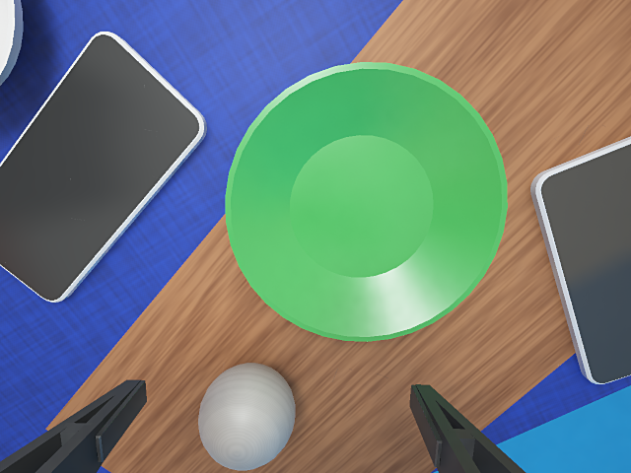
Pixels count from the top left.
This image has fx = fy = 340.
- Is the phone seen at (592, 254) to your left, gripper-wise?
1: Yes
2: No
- 2
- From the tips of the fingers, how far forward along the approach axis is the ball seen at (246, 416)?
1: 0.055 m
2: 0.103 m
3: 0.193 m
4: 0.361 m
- 1
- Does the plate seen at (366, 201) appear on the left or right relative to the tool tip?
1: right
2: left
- 1
